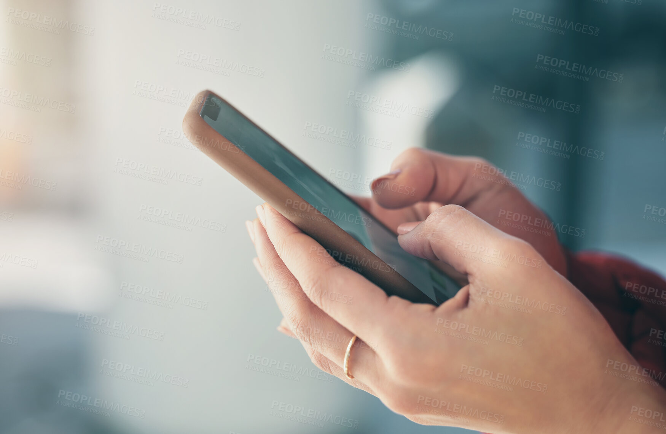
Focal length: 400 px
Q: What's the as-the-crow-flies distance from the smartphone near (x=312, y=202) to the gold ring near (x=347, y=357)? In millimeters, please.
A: 70 millimeters
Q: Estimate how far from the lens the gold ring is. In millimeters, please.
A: 176 millimeters
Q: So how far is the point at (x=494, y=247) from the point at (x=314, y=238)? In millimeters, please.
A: 76 millimeters
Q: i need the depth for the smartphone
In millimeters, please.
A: 174 millimeters
